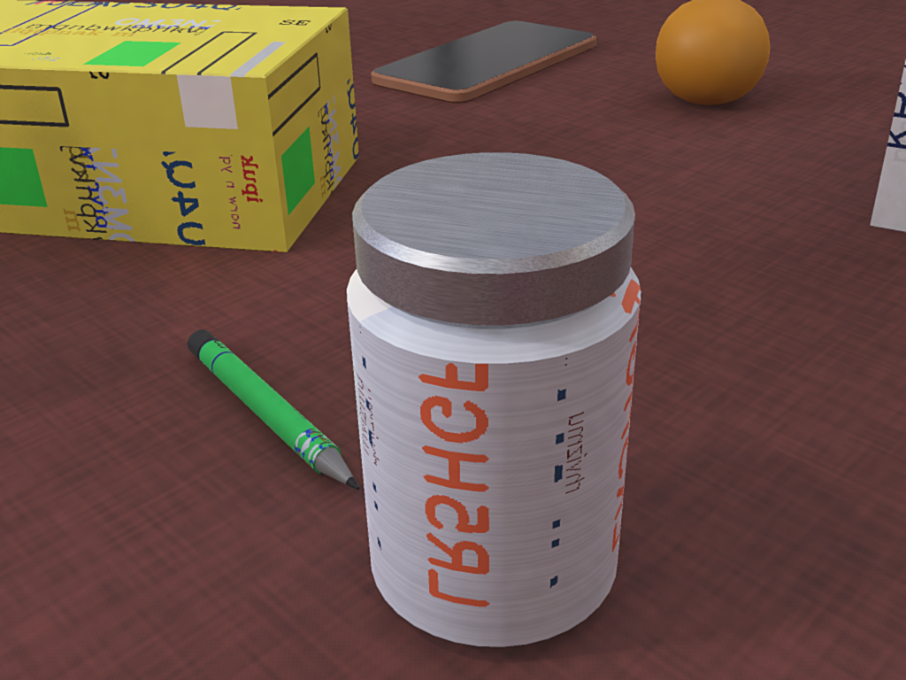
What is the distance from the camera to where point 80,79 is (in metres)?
0.398

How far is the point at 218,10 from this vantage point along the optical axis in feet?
1.566

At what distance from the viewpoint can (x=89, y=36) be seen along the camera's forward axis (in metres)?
0.439

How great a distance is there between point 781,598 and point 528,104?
0.396 metres

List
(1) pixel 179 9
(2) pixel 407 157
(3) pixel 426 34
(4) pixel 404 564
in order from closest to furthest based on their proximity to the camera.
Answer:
(4) pixel 404 564 < (1) pixel 179 9 < (2) pixel 407 157 < (3) pixel 426 34

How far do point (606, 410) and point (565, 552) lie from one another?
3.6 cm

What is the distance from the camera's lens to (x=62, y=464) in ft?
0.989

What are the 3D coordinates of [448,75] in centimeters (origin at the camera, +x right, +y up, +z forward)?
(-0.3, 16.3, 61.0)

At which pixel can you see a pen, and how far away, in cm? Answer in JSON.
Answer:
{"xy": [271, 407], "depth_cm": 30.9}

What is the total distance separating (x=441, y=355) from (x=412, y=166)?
0.176 ft

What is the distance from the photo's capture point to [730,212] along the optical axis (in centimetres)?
44.8

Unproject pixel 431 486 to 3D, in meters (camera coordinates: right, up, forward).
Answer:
(-0.005, -0.031, 0.209)

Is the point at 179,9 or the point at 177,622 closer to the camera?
the point at 177,622

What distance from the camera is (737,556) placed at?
0.261 m

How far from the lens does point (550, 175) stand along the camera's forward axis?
216 mm

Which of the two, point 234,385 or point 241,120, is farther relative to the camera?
point 241,120

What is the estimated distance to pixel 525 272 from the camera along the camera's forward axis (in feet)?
0.597

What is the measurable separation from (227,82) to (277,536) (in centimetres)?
19.6
